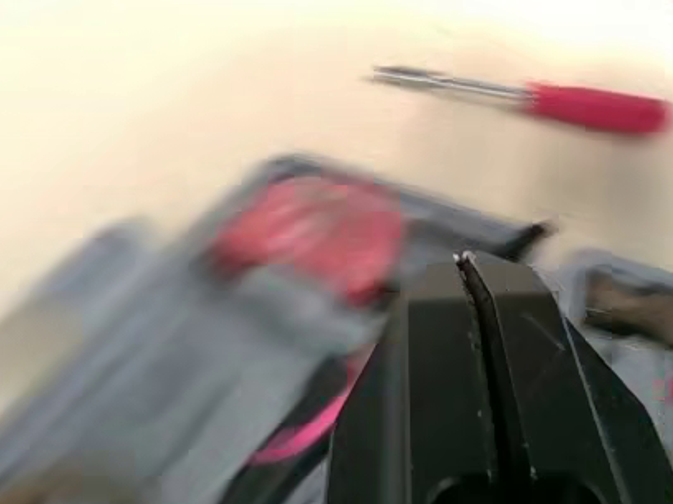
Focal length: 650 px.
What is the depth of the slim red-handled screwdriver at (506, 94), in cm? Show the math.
Real span: about 17.1 cm
Endpoints: (374, 74), (670, 120)
Span in pixels = sqrt((670 - 374)^2 + (120 - 74)^2) = 300 px
Depth = focal length * real span / span in pixels = 650 * 17.1 / 300 = 37.1 cm
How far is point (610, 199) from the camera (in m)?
0.319
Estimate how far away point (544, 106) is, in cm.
37.1
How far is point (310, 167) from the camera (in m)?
0.267
